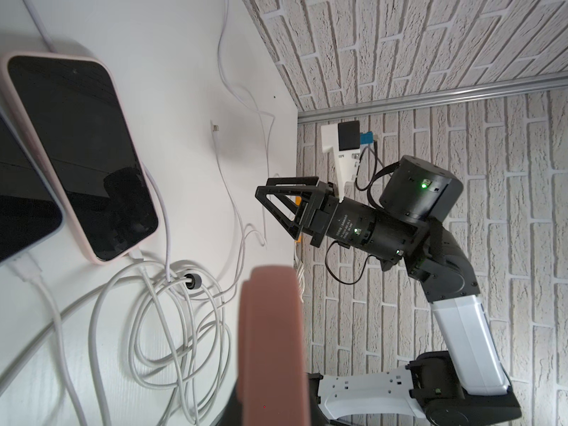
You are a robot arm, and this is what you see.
### Point (x=462, y=76) is how far from point (x=362, y=90)?
1: 0.126 m
2: 0.255 m
2

### What depth does the camera see point (x=440, y=299) at?
1: 0.314 m
2: 0.073 m
3: 0.035 m
4: 0.151 m
1

### Looking from the camera, how much further away is point (x=462, y=76) than point (x=33, y=296)?
1: 0.771 m
2: 0.523 m
3: 0.355 m
4: 1.135 m
2

### How long would a straight line from point (x=413, y=336) to point (x=280, y=325) be?
1: 1.770 m
2: 0.190 m
3: 0.841 m
4: 0.400 m
3

### Please tell me the depth of point (x=362, y=90) as seen from the camera.
1: 0.741 m
2: 0.389 m
3: 0.107 m
4: 0.205 m
1

### If you measured straight from point (x=412, y=258) to point (x=33, y=296) with a ruler, what would you get?
1: 0.378 m
2: 0.829 m
1

